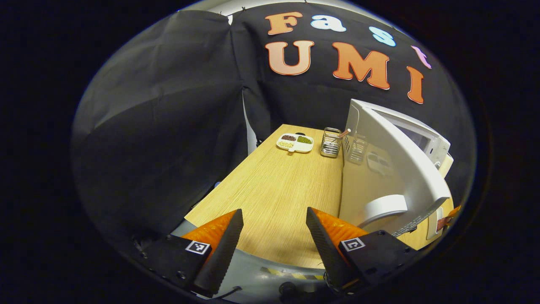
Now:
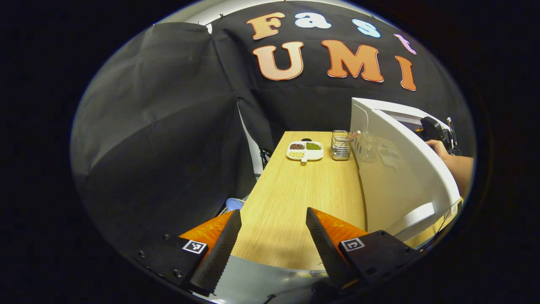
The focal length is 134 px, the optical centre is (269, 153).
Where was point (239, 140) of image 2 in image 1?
[238, 126]
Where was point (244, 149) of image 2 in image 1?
[242, 135]
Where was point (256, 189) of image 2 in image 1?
[237, 169]
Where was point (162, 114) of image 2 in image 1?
[169, 91]
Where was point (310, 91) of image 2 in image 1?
[314, 89]
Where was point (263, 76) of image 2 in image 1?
[271, 69]
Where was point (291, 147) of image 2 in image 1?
[283, 137]
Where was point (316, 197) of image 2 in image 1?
[293, 185]
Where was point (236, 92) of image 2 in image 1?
[243, 81]
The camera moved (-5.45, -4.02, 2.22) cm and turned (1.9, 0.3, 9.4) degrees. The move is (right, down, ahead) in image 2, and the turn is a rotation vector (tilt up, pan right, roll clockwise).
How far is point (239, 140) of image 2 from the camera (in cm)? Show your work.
Match in image 1: (238, 126)
Lens distortion: small
Corrected for the turn = (238, 126) rotated by (-1.9, -0.3, -9.4) degrees = (234, 136)
Disparity in x = 234 − 239 = -5 px, too small to triangulate
Depth ≈ 98.0 cm
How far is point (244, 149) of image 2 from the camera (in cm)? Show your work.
Match in image 1: (242, 135)
Lens distortion: small
Corrected for the turn = (242, 135) rotated by (-1.9, -0.3, -9.4) degrees = (239, 144)
Disparity in x = 239 − 244 = -5 px, too small to triangulate
Depth ≈ 106.0 cm
